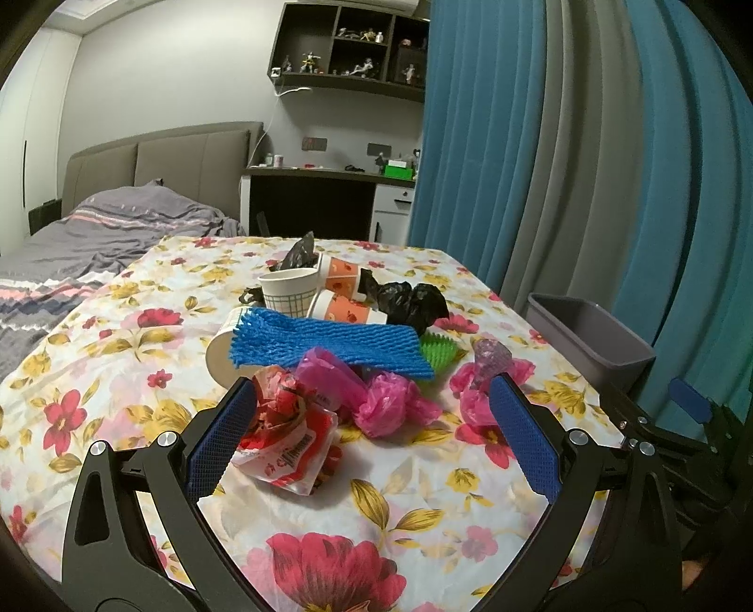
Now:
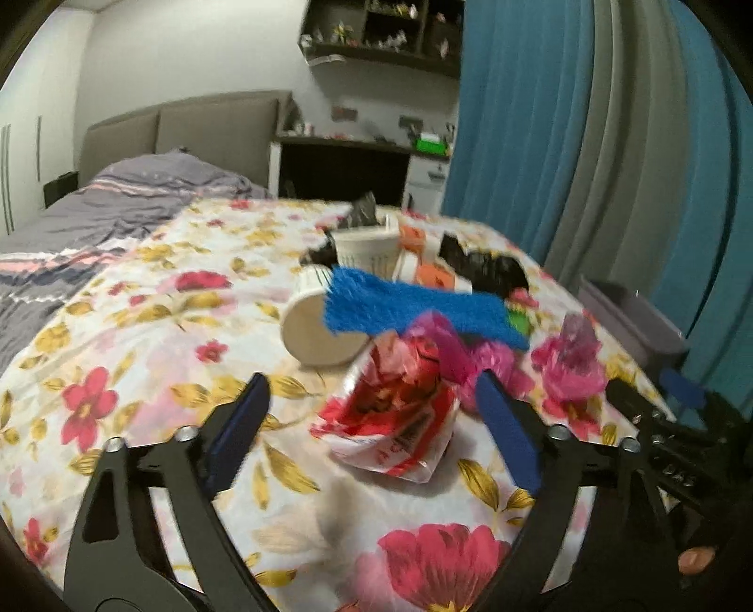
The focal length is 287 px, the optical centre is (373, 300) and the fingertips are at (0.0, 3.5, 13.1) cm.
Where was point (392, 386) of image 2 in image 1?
[265, 410]
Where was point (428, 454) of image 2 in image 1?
[310, 470]
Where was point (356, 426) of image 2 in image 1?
[247, 441]
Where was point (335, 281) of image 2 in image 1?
[244, 321]
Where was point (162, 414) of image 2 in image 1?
[118, 429]
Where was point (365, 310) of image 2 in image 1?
[267, 345]
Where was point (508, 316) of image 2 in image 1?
[422, 345]
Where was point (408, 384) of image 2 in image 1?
[271, 409]
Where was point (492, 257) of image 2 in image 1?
[408, 288]
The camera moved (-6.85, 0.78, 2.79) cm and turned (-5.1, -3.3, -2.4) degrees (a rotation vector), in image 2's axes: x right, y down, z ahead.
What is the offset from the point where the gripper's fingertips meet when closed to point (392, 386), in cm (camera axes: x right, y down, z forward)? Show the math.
Same point in image 1: (265, 410)
Lens distortion: too large to triangulate
Depth by eye ≈ 13.2 cm
Right of the camera = (x - centre x) × depth / focal length = (392 - 373) × 13.2 / 287 = 0.9 cm
Down from the camera = (y - centre y) × depth / focal length = (386 - 300) × 13.2 / 287 = 4.0 cm
From the fingertips = (right, down, depth) - fingertips = (0.9, 4.0, 13.2) - (0.0, 3.5, 13.1) = (0.9, 0.5, 0.1) cm
Is that point where the fingertips would close? yes
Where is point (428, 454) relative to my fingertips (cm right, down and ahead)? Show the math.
Same point in image 1: (310, 470)
Lens distortion: too large to triangulate
Depth by eye ≈ 13.7 cm
Right of the camera ≈ 3.0 cm
Down from the camera ≈ 8.3 cm
From the fingertips = (right, down, depth) - fingertips = (3.0, 8.3, 13.7) - (0.0, 3.5, 13.1) = (3.0, 4.8, 0.6) cm
Is that point where the fingertips would close? no
